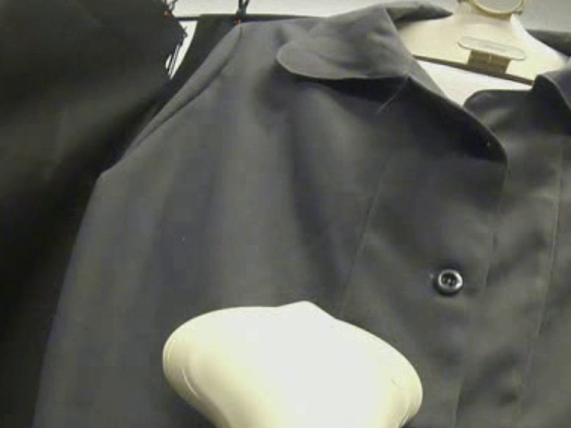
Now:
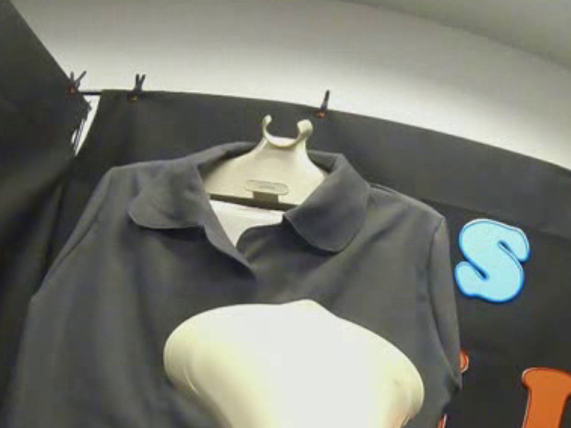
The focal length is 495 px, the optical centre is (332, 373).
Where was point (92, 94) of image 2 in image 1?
[189, 19]
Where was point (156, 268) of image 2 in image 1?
[326, 135]
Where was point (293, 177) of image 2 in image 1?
[522, 46]
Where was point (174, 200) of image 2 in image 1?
[351, 48]
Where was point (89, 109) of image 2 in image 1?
[186, 35]
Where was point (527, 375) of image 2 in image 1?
out of view
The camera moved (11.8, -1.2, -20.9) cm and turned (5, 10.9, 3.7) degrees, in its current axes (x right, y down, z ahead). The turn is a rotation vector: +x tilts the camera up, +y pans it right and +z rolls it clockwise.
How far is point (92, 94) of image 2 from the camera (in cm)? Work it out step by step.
In image 1: (189, 19)
Lens distortion: too large to triangulate
Estimated depth ≈ 130.8 cm
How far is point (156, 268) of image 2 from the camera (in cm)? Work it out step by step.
In image 1: (326, 135)
Lens distortion: too large to triangulate
Estimated depth ≈ 47.9 cm
